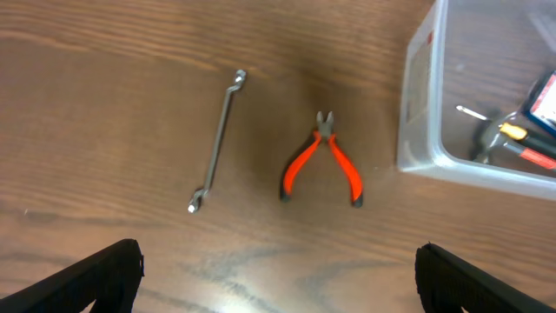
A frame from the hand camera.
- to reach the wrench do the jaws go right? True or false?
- false
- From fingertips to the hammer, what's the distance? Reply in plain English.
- Distance is 32.4 centimetres.
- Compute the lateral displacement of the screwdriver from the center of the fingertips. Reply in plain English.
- Probably 27.6 centimetres to the right.
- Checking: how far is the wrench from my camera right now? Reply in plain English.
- About 30.1 centimetres from the camera.
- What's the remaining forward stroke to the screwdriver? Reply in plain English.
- 21.0 centimetres.
